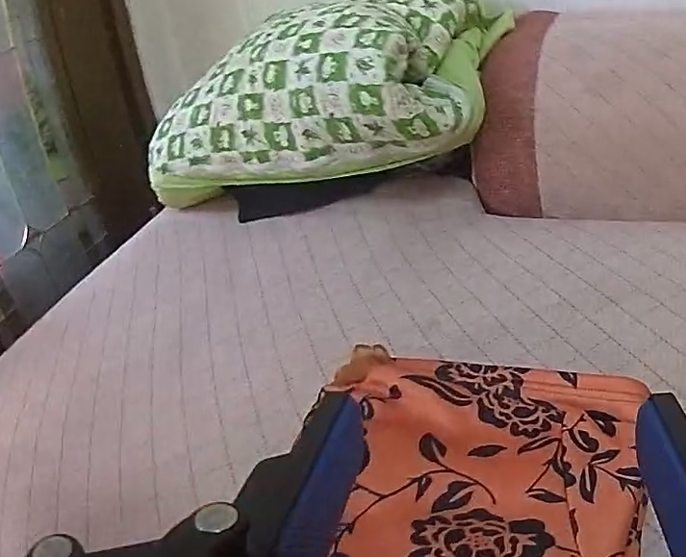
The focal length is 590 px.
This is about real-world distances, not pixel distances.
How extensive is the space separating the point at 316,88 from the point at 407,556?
1.760ft

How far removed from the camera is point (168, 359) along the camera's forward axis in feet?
2.012

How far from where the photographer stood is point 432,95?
657 millimetres

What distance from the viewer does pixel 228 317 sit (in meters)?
0.653

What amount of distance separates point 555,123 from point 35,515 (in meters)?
0.706

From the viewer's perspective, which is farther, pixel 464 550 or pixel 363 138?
pixel 363 138

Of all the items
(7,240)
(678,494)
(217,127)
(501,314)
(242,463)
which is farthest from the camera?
(7,240)

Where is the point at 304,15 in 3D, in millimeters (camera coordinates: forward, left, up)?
(779, 69, 366)

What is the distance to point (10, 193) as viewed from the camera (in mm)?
1041

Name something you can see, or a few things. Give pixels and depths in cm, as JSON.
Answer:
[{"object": "folded orange garment", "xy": [483, 537], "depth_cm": 29.4}]

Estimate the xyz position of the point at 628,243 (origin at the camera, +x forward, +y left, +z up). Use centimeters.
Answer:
(59.3, -31.2, 3.6)

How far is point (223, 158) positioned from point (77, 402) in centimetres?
37.6

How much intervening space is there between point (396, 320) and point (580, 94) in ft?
1.189

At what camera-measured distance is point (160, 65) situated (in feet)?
4.317

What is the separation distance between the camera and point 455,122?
0.645m

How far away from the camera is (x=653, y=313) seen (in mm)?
485

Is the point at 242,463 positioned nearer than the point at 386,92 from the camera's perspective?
Yes

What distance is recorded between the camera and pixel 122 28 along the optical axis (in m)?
1.201
